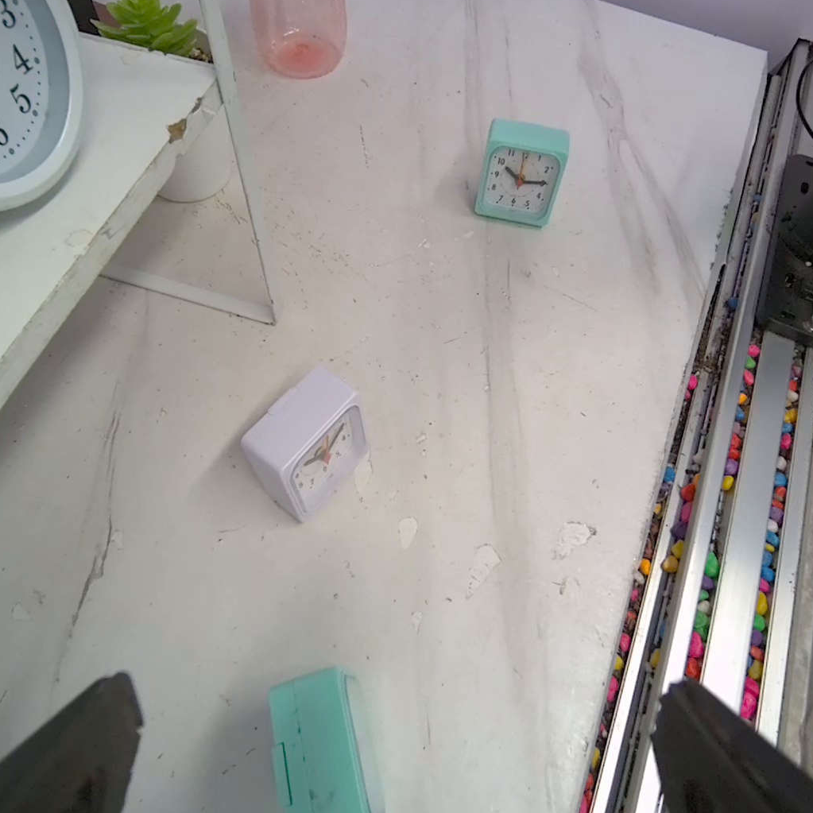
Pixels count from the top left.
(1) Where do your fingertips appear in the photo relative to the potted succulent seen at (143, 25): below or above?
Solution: below
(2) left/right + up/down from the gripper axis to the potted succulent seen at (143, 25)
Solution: left by 16.8 centimeters / up by 14.0 centimeters
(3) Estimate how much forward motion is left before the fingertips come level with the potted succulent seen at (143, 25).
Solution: about 35.2 centimeters
